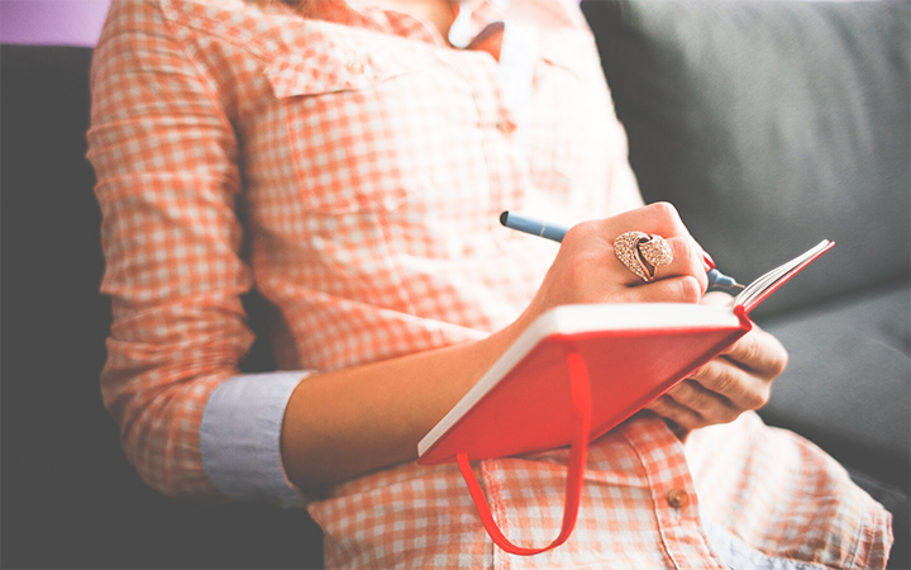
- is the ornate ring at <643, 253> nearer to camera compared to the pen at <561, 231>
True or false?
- True
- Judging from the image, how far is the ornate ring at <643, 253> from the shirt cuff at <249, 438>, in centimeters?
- 27.0 centimeters
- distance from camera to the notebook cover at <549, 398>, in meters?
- 0.261 meters
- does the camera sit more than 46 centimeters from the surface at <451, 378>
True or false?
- False
